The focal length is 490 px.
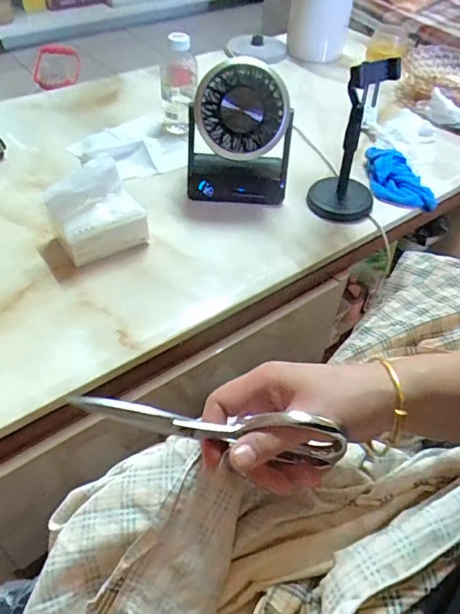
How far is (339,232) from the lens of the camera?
2.650ft

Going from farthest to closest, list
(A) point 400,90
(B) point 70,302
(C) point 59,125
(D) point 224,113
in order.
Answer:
(A) point 400,90 → (C) point 59,125 → (D) point 224,113 → (B) point 70,302

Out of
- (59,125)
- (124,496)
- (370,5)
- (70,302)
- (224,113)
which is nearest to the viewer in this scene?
(124,496)

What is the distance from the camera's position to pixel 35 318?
0.63 metres

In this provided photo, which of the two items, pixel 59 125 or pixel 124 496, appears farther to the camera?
pixel 59 125

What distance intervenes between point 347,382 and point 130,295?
40.8 centimetres

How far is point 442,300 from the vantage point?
55.1 centimetres

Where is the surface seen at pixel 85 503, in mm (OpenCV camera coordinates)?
(-108, 147, 370)

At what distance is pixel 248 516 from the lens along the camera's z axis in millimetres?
365

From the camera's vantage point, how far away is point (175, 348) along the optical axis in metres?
0.65

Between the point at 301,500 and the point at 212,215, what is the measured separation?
535 millimetres

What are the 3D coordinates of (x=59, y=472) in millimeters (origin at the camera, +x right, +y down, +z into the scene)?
(-297, 289, 861)

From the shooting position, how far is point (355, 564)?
31.4cm

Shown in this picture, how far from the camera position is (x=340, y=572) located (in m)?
0.32

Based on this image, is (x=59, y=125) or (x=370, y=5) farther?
(x=370, y=5)

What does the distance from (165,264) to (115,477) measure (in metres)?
0.39

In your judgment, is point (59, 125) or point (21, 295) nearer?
point (21, 295)

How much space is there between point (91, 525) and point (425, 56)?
1.28 m

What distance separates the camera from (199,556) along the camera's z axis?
342mm

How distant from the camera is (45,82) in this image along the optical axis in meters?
1.19

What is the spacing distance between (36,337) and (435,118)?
36.25 inches

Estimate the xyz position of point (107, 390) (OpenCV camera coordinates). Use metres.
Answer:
(-0.150, 0.103, 0.604)

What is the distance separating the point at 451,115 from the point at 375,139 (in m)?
0.21
